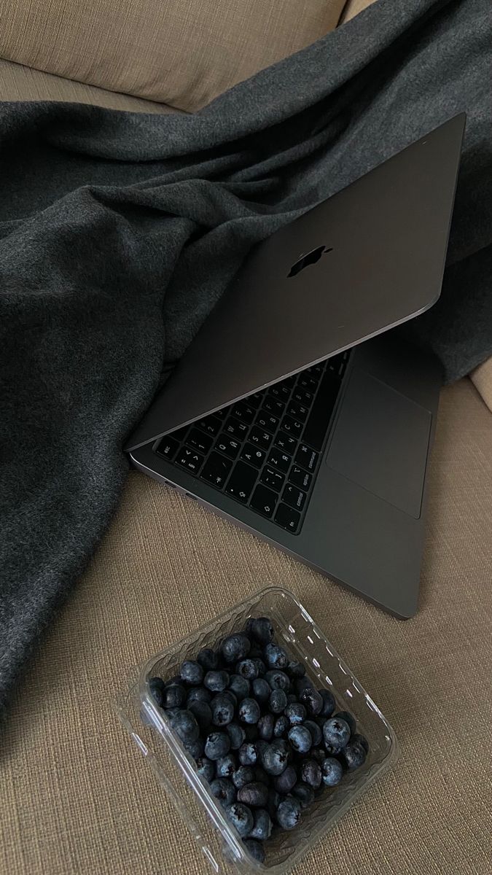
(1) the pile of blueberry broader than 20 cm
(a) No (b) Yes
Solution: a
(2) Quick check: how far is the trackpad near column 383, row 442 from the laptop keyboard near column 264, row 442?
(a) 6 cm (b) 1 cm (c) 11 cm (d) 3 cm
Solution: c
